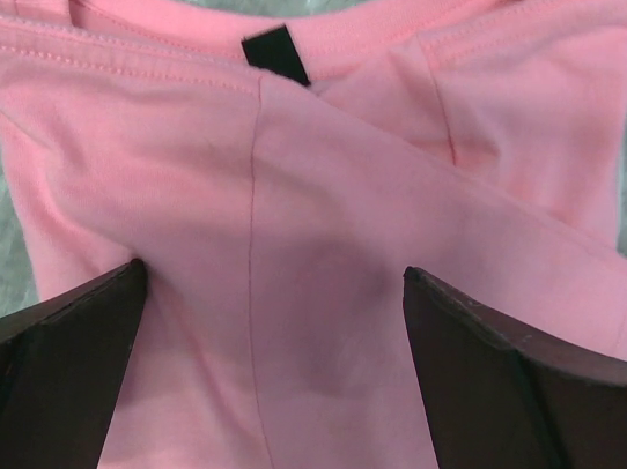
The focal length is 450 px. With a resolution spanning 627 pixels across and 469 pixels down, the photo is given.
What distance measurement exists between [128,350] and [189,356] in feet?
0.069

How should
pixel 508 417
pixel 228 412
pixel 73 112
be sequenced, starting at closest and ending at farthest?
pixel 508 417 → pixel 73 112 → pixel 228 412

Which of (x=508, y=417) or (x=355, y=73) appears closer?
(x=508, y=417)

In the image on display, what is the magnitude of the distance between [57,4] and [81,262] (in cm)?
7.8

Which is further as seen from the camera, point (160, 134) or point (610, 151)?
point (610, 151)

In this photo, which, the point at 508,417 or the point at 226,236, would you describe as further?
the point at 226,236

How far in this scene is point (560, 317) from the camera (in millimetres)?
165

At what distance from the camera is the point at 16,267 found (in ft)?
0.481

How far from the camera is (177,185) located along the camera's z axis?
136 mm

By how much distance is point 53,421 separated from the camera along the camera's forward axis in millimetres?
93

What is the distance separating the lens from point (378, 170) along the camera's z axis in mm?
146

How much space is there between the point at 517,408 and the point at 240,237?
3.58 inches

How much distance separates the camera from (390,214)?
149mm

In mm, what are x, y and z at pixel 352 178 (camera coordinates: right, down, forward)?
(12, -18, 144)

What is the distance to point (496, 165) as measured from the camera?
0.505 ft

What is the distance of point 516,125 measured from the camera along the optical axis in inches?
6.02

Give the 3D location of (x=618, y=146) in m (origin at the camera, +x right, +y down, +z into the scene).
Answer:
(0.105, -0.031, 0.159)

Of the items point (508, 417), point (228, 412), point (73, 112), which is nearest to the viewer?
point (508, 417)

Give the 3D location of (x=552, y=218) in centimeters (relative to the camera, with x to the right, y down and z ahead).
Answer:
(8.1, -0.5, 15.8)

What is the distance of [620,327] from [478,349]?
0.364 ft

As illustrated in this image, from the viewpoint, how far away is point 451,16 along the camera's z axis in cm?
14.7

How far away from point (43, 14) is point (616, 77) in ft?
0.602

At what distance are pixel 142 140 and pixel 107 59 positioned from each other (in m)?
0.025
